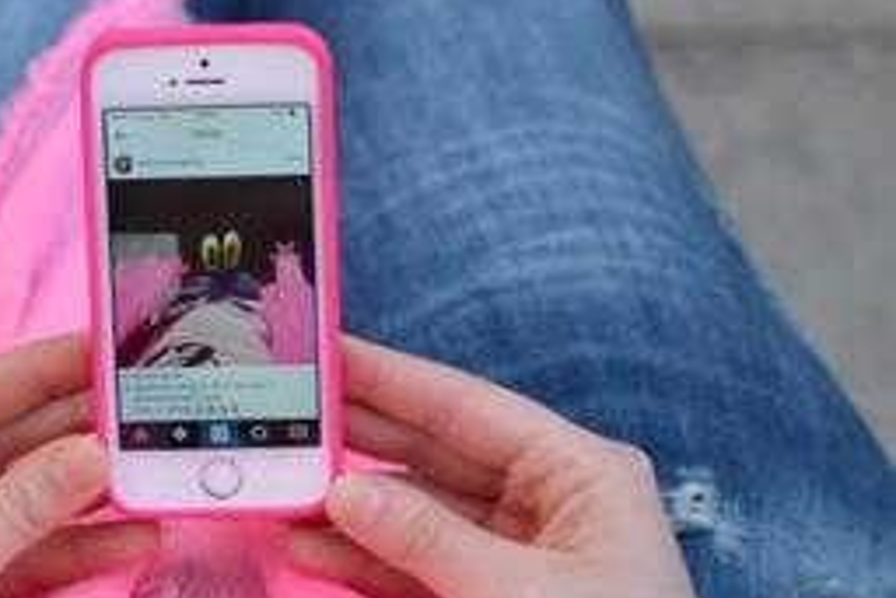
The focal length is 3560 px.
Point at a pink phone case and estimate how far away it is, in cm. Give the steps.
Pixel: (320, 222)
Opposite edges: (208, 22), (239, 519)
Size in the image = √((239 − 208)² + (519 − 22)²) = 498 px
Physical size ≈ 13.0 cm
Depth = focal length × physical size / size in the image = 3560 × 13.0 / 498 = 92.9 cm
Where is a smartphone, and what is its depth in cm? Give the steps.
Pixel: (211, 267)
Opposite edges: (201, 26), (225, 515)
Size in the image = √((225 − 201)² + (515 − 26)²) = 490 px
Physical size ≈ 13.1 cm
Depth = focal length × physical size / size in the image = 3560 × 13.1 / 490 = 95.2 cm
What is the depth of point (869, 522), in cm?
105.6
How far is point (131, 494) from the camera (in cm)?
96.3
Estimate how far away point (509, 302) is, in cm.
108.0
